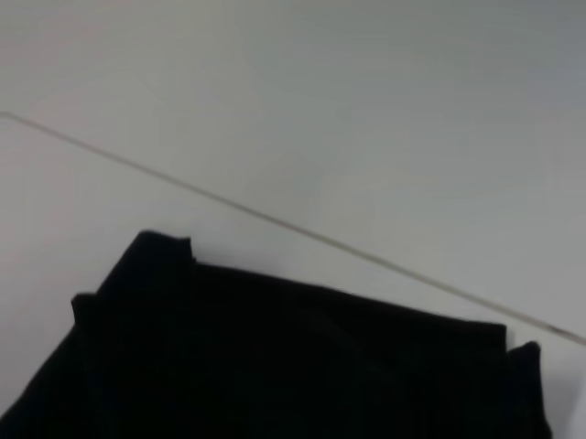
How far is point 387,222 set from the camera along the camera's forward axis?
374 millimetres

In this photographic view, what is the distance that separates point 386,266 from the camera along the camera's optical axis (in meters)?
0.35

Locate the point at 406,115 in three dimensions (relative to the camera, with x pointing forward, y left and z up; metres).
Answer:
(0.449, -0.087, 0.085)

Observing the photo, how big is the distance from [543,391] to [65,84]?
449 millimetres

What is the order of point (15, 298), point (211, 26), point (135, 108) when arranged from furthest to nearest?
point (211, 26)
point (135, 108)
point (15, 298)

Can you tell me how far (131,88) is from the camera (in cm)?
49.2

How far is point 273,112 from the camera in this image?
459 mm

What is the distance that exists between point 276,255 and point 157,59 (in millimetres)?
264

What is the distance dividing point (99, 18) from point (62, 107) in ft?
0.49

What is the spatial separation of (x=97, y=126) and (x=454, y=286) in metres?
0.31

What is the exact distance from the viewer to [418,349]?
11.95 inches

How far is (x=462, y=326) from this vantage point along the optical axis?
318 millimetres

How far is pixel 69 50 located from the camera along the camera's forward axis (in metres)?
0.54

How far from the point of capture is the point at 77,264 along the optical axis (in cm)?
36.0

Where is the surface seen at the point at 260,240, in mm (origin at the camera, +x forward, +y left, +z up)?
(368, 25, -13)

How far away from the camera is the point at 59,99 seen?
48.6 centimetres

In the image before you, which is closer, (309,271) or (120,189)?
(309,271)

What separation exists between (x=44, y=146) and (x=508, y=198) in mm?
354

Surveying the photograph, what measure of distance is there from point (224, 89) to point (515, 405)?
1.111 feet

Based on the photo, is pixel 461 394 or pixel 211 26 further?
pixel 211 26

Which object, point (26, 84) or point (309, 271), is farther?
point (26, 84)

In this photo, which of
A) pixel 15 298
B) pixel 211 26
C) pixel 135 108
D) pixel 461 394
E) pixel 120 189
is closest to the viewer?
pixel 461 394

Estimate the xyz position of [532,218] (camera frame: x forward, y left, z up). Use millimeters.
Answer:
(371, -155, 2)
